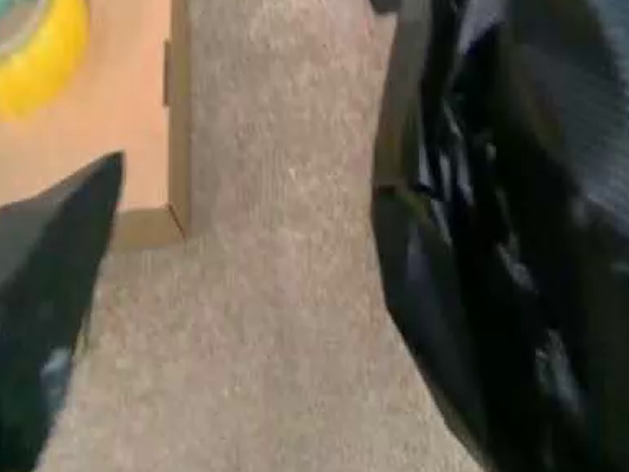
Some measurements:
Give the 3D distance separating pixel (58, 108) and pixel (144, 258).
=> 12cm
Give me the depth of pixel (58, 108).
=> 41cm
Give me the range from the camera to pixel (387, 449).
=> 39cm
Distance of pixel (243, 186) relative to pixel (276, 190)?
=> 3cm
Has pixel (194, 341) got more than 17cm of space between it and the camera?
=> Yes
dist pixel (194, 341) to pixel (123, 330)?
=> 6cm
